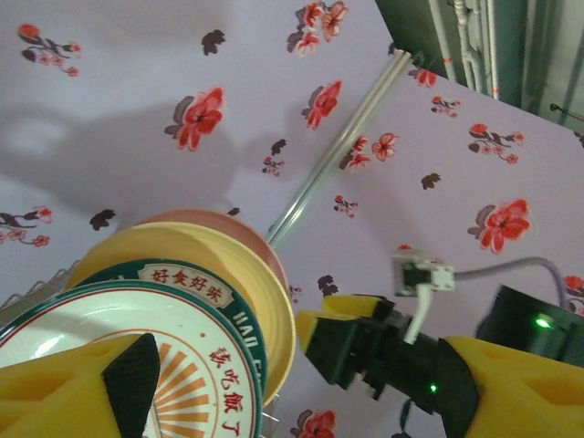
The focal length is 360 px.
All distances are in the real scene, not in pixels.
The spot at x=332, y=156 from the spot at x=123, y=389, distance?
Around 0.831 m.

Distance from the spot at x=516, y=192 to the spot at x=500, y=179?
Around 0.039 m.

In this picture, how far from the camera is the spot at x=516, y=192?
Around 0.692 m.

How far away from the viewer does the spot at x=123, y=389 sit?
Around 0.079 m.

Find out if the spot at x=351, y=304 is farther than 0.2 m from the camera
Yes.

